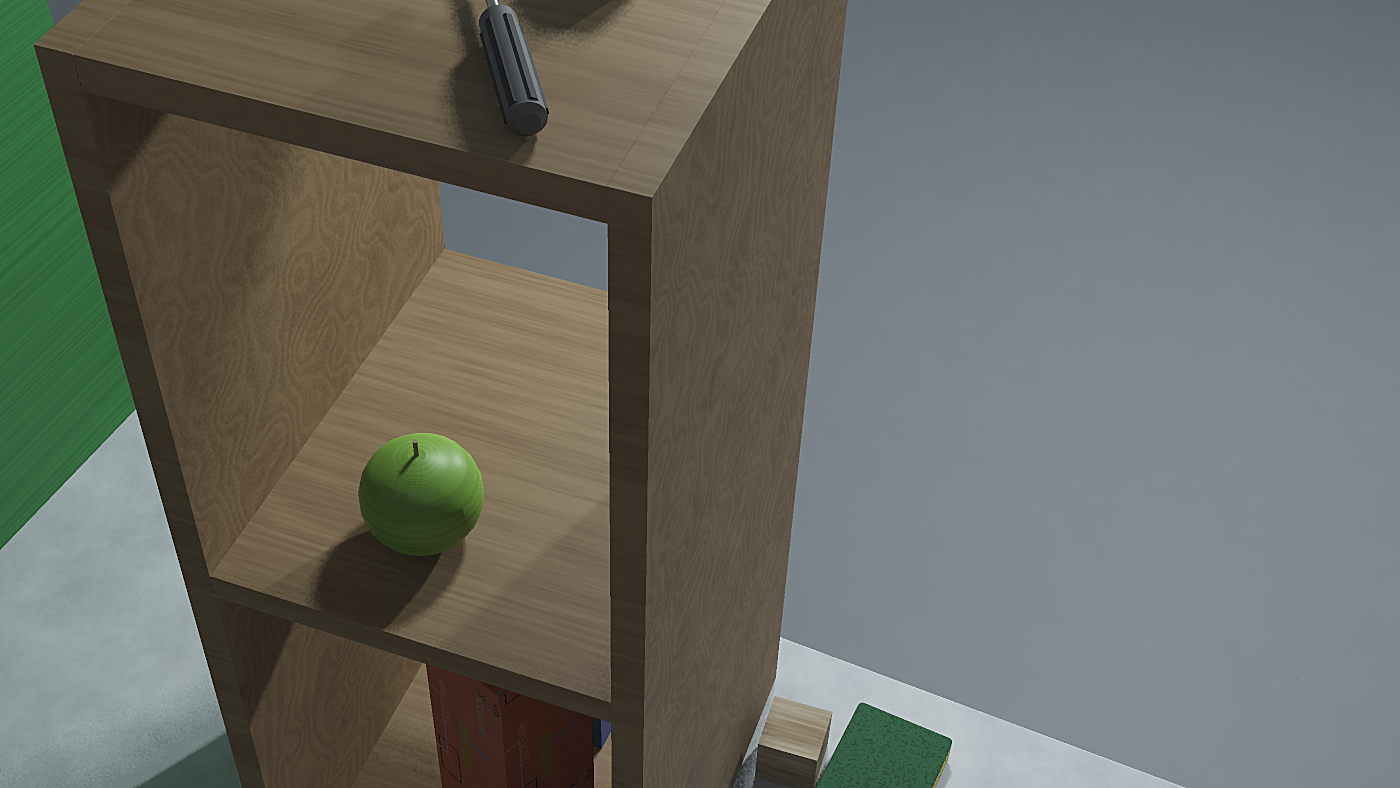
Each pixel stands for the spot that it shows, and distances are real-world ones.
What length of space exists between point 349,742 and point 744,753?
0.885 feet

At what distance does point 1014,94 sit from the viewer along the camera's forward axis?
3249 mm

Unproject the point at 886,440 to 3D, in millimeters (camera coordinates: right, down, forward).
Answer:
(279, 70, 2604)

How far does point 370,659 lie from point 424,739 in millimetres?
89

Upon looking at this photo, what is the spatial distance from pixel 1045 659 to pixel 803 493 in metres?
0.425

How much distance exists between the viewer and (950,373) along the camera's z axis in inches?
106.74

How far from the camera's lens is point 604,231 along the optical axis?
2929 millimetres

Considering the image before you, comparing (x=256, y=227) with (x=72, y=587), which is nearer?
(x=256, y=227)

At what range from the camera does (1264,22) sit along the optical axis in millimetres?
3452

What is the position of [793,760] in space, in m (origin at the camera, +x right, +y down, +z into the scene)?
(0.063, 0.247, 1.172)

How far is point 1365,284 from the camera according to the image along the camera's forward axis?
2.895 meters

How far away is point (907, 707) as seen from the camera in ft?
4.088

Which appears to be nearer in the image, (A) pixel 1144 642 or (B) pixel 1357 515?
(A) pixel 1144 642

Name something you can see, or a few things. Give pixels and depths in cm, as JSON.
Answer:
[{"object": "block", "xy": [793, 744], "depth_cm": 117.2}]

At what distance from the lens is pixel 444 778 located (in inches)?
43.40

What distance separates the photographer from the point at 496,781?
103.5cm

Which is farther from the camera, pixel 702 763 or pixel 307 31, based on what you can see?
pixel 702 763

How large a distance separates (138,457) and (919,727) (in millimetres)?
656
